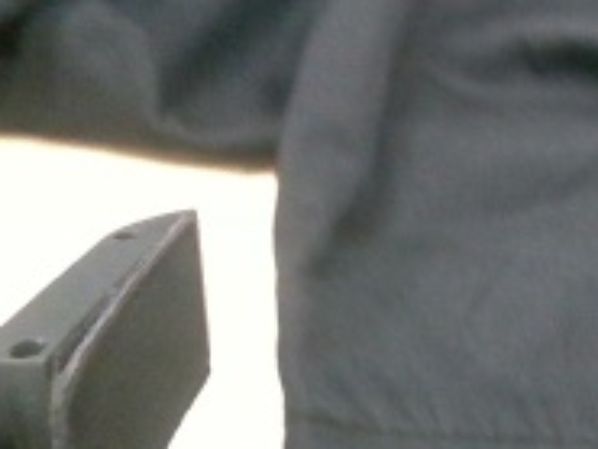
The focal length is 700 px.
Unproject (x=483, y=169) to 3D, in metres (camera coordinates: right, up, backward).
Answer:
(0.031, 0.009, -0.116)

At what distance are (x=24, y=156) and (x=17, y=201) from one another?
0.034ft

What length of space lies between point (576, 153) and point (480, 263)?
3.0 centimetres

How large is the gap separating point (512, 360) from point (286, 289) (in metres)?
0.03

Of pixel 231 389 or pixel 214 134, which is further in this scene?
pixel 214 134

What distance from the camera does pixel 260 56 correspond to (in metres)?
0.14

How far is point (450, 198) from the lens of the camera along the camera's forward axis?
4.46 inches

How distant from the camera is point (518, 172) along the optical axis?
115 millimetres

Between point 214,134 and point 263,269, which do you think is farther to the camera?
point 214,134

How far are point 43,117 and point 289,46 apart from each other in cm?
5.0

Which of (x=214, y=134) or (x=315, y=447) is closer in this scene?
(x=315, y=447)

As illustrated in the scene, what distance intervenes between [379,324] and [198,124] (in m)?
0.06

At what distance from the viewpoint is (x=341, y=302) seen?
10.1 centimetres

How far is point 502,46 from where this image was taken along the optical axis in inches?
5.02

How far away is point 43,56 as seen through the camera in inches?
5.51

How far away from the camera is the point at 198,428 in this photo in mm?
114

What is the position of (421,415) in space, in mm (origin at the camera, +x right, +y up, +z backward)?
(16, -25, -92)

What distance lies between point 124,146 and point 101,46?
0.02 meters

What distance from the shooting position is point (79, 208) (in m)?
0.14

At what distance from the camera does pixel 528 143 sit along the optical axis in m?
0.12

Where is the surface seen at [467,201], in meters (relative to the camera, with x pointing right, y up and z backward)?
(0.028, 0.004, -0.113)
